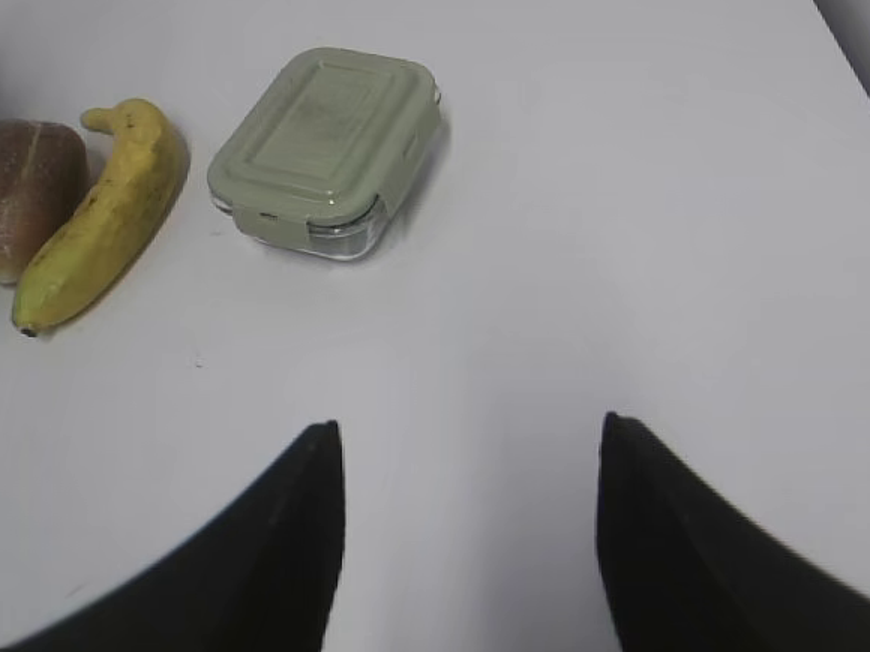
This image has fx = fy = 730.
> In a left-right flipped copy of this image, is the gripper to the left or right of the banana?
Left.
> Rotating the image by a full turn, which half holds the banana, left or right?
Left.
